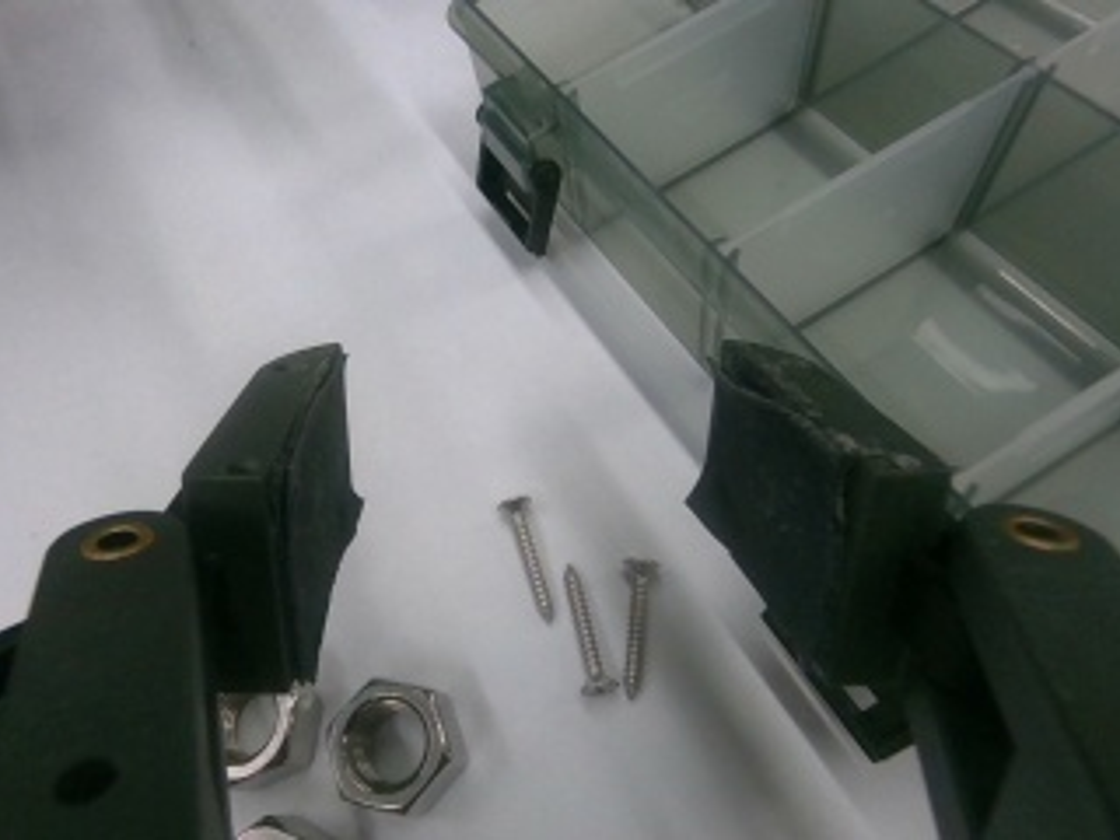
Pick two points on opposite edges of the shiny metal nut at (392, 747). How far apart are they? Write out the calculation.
Actual span ≈ 2.2 cm
Edges: (330, 747), (463, 747)
Span in the image = 463 − 330 = 133 px
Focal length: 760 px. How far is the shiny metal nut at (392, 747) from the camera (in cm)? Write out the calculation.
Distance from the camera = focal length × actual span / span in the image = 760 × 2.2 / 133 = 12.6 cm
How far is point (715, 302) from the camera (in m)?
0.126
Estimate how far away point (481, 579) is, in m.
0.147
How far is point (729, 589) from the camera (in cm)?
13.6
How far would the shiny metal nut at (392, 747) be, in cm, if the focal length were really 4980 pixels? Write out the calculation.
Distance from the camera = focal length × actual span / span in the image = 4980 × 2.2 / 133 = 82.4 cm
